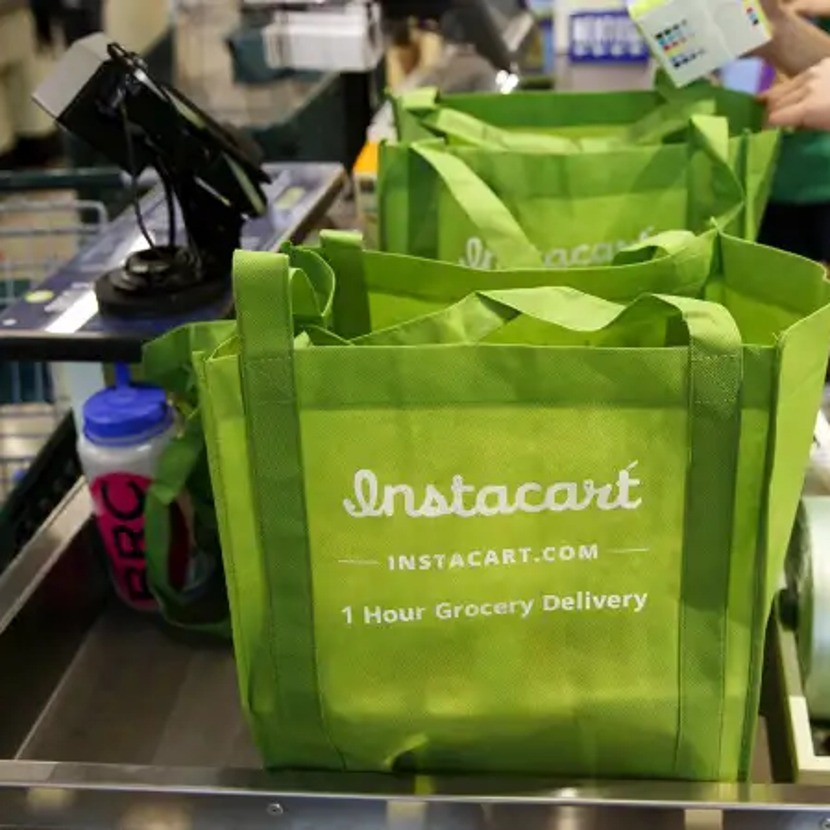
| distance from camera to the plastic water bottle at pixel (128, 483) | 145.8 centimetres |
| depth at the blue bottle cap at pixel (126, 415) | 144.9 centimetres |
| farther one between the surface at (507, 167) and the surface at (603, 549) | The surface at (507, 167) |
